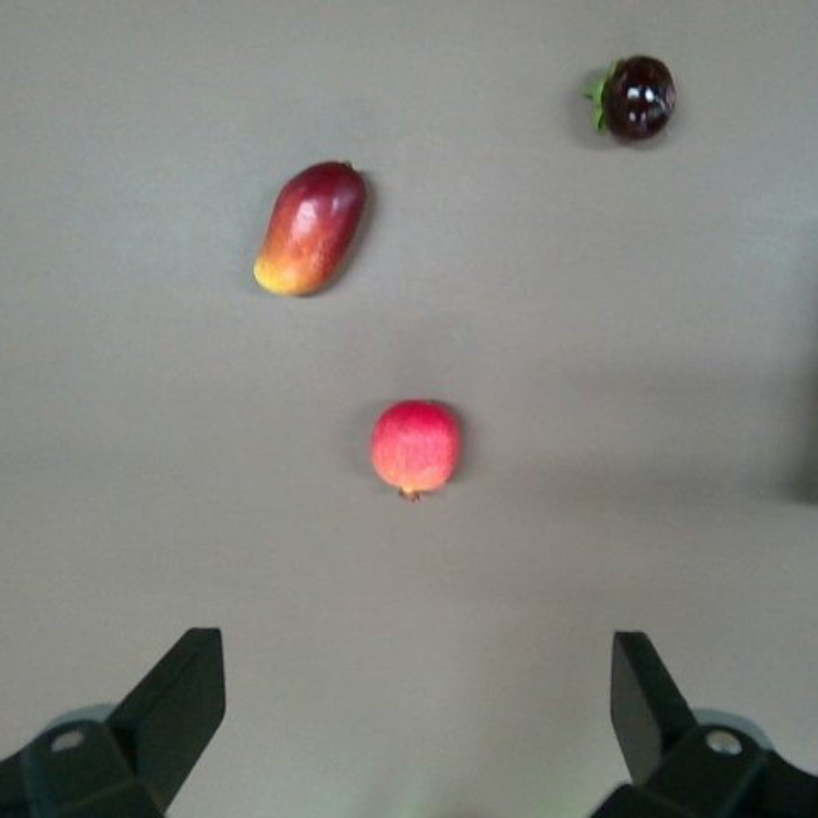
Report the distance the red-yellow mango-like fruit seen at (319, 205) lies ahead of the fingertips along the gripper's heading. Give it in cm. Just the number.
37.7
By how much, and which way, is the red-yellow mango-like fruit seen at (319, 205) off to the side of the gripper, in cm? Just the number. Positive means left.
+10.1
